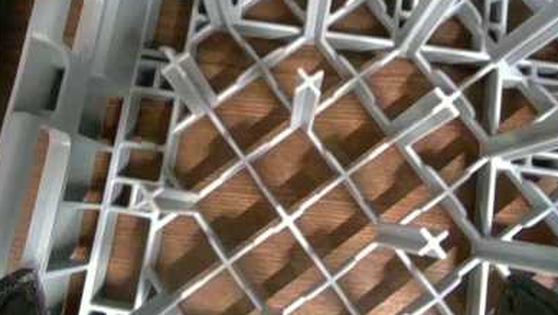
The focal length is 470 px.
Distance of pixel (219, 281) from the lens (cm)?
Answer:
Approx. 26.4 cm.
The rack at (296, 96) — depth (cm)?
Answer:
Approx. 18.5 cm.
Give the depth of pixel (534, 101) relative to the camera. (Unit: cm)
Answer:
Approx. 26.2 cm.
